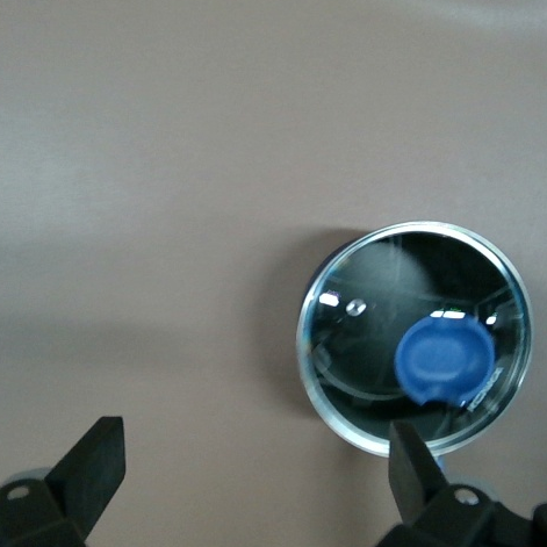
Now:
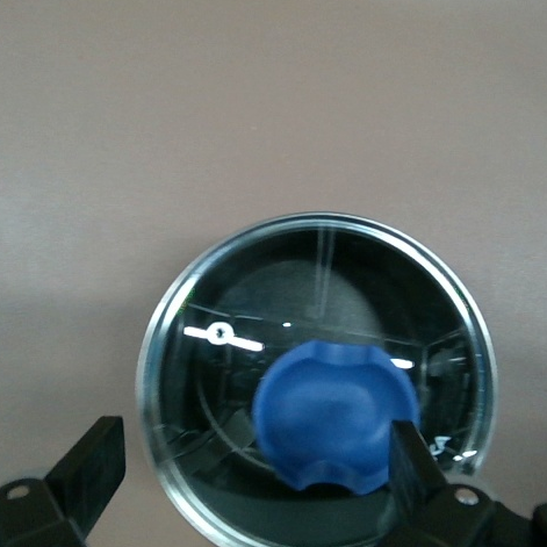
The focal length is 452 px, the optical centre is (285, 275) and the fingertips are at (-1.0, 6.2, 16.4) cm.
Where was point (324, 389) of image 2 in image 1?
[436, 343]
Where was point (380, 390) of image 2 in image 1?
[470, 343]
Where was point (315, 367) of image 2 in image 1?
[430, 331]
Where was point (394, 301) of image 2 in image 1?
[450, 271]
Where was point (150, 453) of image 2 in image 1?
[309, 379]
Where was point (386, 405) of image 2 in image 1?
[474, 351]
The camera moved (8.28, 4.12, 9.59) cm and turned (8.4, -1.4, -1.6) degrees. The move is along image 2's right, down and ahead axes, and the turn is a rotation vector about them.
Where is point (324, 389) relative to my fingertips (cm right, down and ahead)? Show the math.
In image 1: (436, 343)
Lens distortion: small
With the camera's turn undone = (436, 343) rotated by (-8.4, 1.4, 1.6) degrees = (451, 418)
Parallax in x = 451 - 324 = 127 px
Pixels from centre = 451 - 285 = 166 px
Depth = (focal length * move right - pixels from centre * move ahead) / parallax = (452 * 8.28 - 166 * 9.59) / 127 = (3742.56 - 1591.94) / 127 = 2150.62 / 127 = 16.9 cm
Right of the camera = (x - centre x) * depth / focal length = (324 - 285) * 16.9 / 452 = 1.5 cm
Down from the camera = (y - centre y) * depth / focal length = (389 - 275) * 16.9 / 452 = 4.3 cm
From the fingertips = (right, down, depth) - fingertips = (1.5, 4.3, 16.9) - (-1.0, 6.2, 16.4) = (2.5, -1.9, 0.5) cm
Would closing now pinch that exact spot? no
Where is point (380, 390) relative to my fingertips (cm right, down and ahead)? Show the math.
In image 1: (470, 343)
Lens distortion: small
With the camera's turn undone = (470, 343) rotated by (-8.4, 1.4, 1.6) degrees = (487, 420)
Parallax in x = 487 - 380 = 107 px
Pixels from centre = 487 - 285 = 202 px
Depth = (focal length * move right - pixels from centre * move ahead) / parallax = (452 * 8.28 - 202 * 9.59) / 107 = (3742.56 - 1937.18) / 107 = 1805.38 / 107 = 16.9 cm
Right of the camera = (x - centre x) * depth / focal length = (380 - 285) * 16.9 / 452 = 3.6 cm
Down from the camera = (y - centre y) * depth / focal length = (390 - 275) * 16.9 / 452 = 4.3 cm
From the fingertips = (right, down, depth) - fingertips = (3.6, 4.3, 16.9) - (-1.0, 6.2, 16.4) = (4.6, -1.9, 0.5) cm
Would closing now pinch that exact spot? maybe
